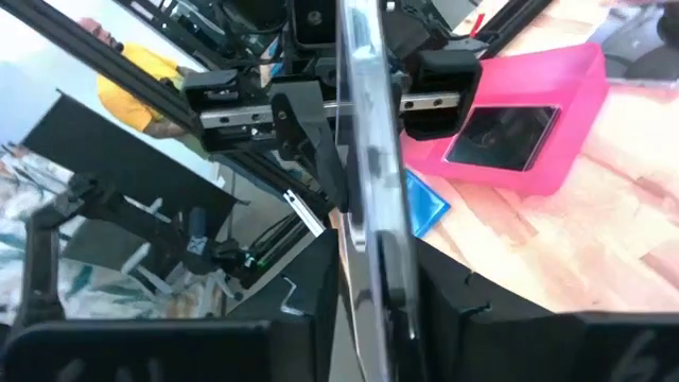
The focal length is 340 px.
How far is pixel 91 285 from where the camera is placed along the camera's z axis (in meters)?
2.36

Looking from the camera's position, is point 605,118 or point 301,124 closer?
point 301,124

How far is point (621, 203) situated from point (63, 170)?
3.39 metres

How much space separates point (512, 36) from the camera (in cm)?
60.7

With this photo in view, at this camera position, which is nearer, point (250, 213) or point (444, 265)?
point (444, 265)

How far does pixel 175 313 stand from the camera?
271.3 cm

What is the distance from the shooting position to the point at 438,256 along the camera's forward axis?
0.08m

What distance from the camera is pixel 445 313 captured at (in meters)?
0.07

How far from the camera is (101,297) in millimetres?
2375

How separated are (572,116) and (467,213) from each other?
17.4 cm

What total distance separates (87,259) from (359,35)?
275.8 cm

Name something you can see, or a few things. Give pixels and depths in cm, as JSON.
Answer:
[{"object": "dark case", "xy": [504, 135], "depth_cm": 48.8}]

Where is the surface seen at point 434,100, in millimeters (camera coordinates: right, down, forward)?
(64, -58, 227)

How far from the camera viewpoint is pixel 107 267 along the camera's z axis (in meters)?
2.29

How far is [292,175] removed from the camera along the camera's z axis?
2.264 ft

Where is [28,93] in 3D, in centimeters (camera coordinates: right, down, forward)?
(-239.4, -73.0, 264.3)

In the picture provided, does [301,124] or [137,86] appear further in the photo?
[137,86]

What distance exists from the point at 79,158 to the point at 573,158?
332.8 cm
